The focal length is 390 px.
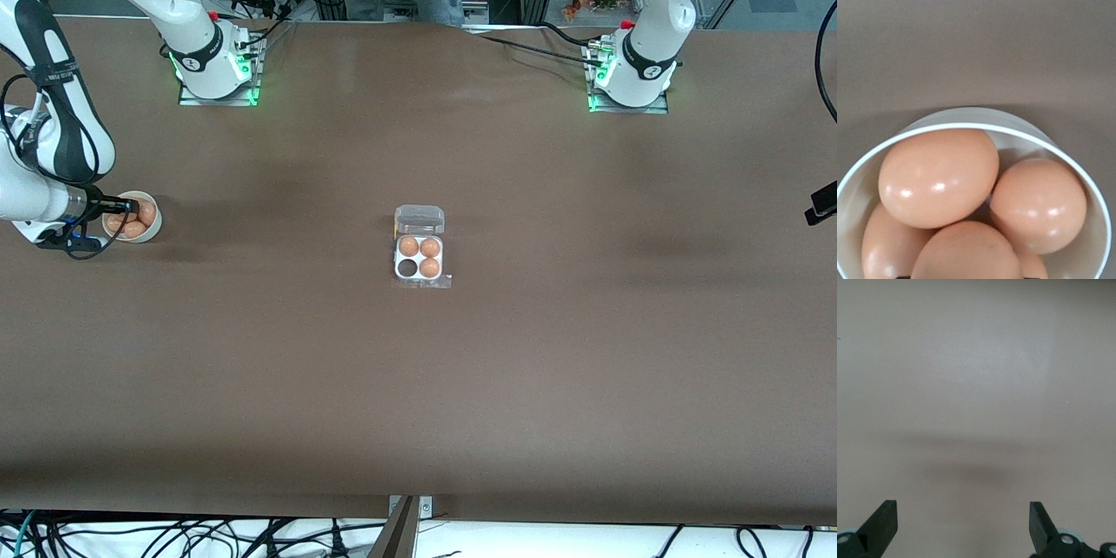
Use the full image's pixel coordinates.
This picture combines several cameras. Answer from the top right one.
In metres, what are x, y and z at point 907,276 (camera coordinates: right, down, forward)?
(-0.028, 0.056, 0.158)

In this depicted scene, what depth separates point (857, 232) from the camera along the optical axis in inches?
7.21

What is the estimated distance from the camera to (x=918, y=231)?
16.8 centimetres

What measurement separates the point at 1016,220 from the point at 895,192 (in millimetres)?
50

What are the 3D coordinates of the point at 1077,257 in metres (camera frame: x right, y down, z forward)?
(0.048, 0.055, 0.179)

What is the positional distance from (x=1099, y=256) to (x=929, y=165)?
0.277 ft

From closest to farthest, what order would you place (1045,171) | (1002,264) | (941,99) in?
(1002,264)
(1045,171)
(941,99)

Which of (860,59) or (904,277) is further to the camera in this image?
(860,59)

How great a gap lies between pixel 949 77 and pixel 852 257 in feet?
0.306

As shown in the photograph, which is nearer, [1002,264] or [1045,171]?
[1002,264]

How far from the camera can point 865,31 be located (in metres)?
0.171

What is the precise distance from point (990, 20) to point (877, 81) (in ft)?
0.189

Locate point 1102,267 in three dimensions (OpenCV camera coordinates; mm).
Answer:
(55, 56, 165)

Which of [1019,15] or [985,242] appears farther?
[1019,15]

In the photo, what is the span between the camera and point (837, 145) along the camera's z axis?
197mm

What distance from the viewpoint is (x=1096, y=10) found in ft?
0.538

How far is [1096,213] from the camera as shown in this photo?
0.558 feet

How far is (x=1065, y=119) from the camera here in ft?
0.612

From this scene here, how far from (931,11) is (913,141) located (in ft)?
0.184

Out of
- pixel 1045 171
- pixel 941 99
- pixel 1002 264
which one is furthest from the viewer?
pixel 941 99

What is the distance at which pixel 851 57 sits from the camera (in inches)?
6.95

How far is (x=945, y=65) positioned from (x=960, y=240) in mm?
78

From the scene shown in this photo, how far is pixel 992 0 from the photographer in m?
0.164
